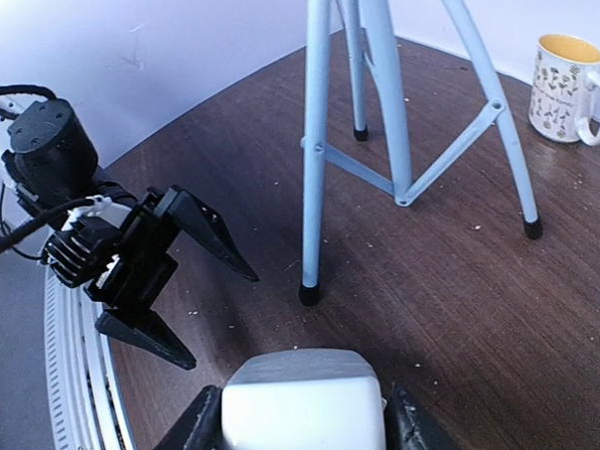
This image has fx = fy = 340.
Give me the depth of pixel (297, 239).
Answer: That's 0.368 m.
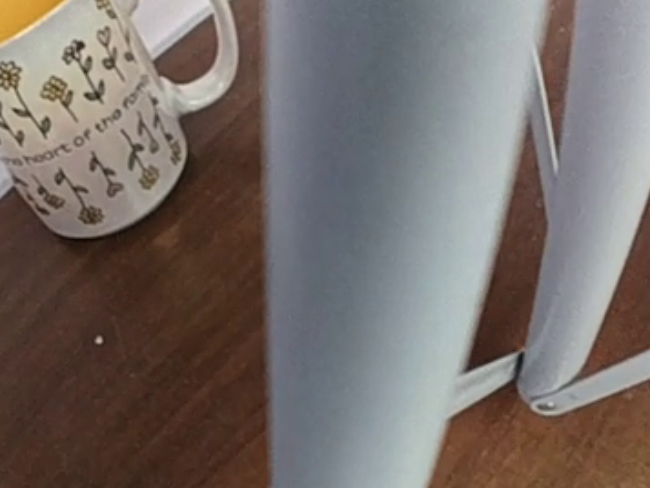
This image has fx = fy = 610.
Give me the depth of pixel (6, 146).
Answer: That's 0.231 m.
